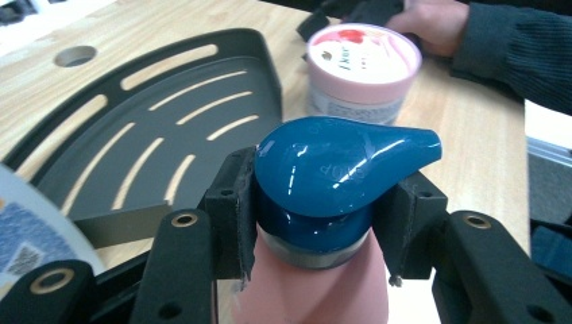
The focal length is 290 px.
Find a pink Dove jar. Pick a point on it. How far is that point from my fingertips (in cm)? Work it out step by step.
Where the fingertips would meet: at (311, 181), depth ≈ 11.4 cm
Pink Dove jar: at (364, 60), depth ≈ 24.3 cm
Ahead = object depth - fingertip depth = 24.3 - 11.4 = 12.9 cm
Right of the fingertips ≈ 5.6 cm
Down from the fingertips ≈ -9.2 cm
Distance = √(ahead² + right² + down²) = √(12.9² + 5.6² + (-9.2)²) = 16.8 cm
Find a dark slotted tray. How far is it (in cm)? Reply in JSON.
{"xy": [147, 147], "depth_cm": 27.3}
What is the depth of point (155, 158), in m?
0.26
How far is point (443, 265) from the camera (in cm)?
7.2
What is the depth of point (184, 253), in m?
0.06
